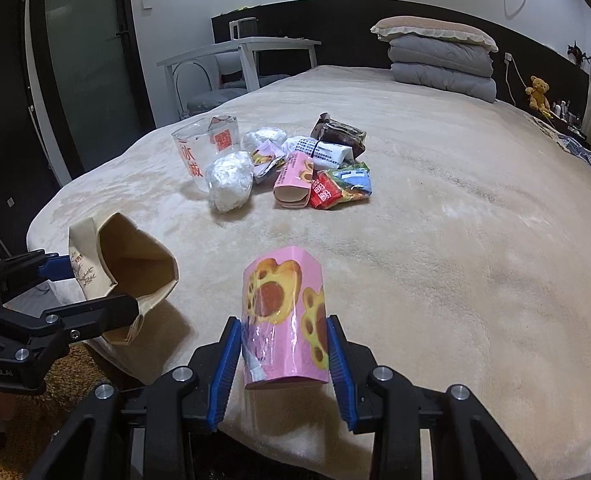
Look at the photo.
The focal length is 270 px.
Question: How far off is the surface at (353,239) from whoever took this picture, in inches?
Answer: Its depth is about 8.5 inches.

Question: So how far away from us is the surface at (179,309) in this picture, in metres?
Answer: I'd estimate 0.175 metres.

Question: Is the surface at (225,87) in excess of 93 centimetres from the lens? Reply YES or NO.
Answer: YES

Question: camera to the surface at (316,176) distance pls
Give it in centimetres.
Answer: Roughly 28.0 centimetres.

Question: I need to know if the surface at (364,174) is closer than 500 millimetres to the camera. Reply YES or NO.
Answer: YES

